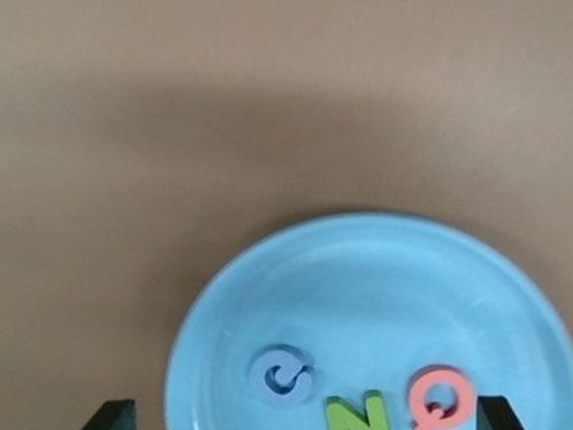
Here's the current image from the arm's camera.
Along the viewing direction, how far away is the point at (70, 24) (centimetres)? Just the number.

28.5

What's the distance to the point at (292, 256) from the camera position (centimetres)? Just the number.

27.0

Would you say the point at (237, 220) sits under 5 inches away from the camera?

no

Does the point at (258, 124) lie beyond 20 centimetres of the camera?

yes

